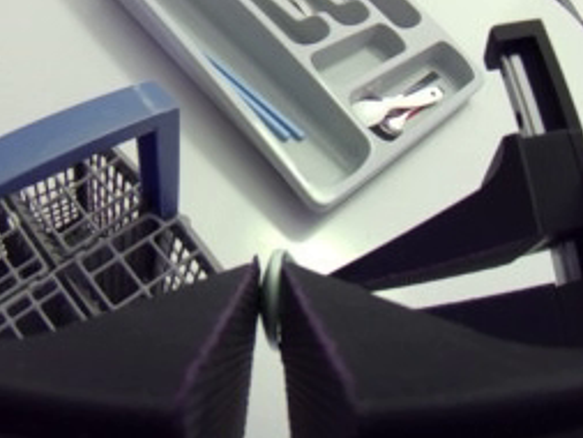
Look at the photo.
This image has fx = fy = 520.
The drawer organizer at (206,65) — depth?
40.5 centimeters
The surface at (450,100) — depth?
49.6 centimeters
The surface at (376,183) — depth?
46.0 centimeters
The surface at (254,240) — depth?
39.8 centimeters
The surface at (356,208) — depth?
43.9 centimeters
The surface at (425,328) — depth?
6.7 centimeters
